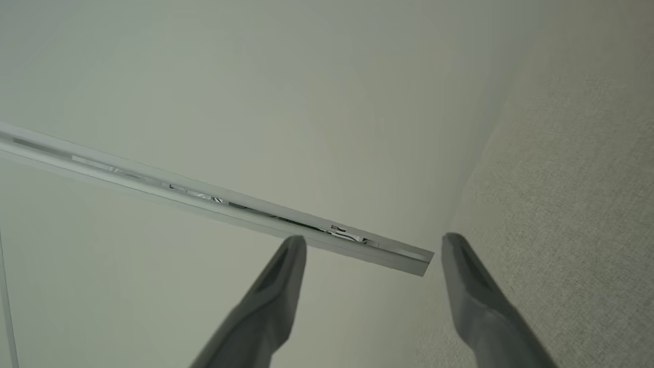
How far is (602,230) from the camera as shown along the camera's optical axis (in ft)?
0.577

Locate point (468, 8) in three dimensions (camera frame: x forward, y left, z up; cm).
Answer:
(58.8, -25.4, 31.7)

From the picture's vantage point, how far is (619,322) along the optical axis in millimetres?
150

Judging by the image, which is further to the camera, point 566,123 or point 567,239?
point 566,123

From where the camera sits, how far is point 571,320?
0.585 feet

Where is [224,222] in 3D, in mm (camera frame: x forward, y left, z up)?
(792, 227, -88)

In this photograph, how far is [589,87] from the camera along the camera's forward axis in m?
0.233

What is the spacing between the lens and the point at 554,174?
0.239 m

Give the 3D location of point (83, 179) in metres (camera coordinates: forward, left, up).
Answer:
(0.768, 0.507, 0.009)

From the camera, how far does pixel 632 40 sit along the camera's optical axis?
20.2 cm

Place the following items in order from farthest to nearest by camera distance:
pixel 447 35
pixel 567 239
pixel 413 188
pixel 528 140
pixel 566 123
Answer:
pixel 413 188 > pixel 447 35 > pixel 528 140 > pixel 566 123 > pixel 567 239

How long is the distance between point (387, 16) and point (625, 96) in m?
0.494

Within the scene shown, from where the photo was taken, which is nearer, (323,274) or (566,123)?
(566,123)

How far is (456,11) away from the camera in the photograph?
0.593 meters

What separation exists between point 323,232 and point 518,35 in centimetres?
56.0

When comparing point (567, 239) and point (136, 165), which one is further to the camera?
point (136, 165)

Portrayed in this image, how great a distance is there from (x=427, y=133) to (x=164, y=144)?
0.543 meters

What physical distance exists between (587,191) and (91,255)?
983mm

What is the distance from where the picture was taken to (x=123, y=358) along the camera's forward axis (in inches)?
37.64

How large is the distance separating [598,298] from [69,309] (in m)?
1.120

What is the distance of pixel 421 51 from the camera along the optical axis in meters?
0.624

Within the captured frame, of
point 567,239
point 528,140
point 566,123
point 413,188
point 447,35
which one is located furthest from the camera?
point 413,188

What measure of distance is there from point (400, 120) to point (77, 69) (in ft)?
2.085
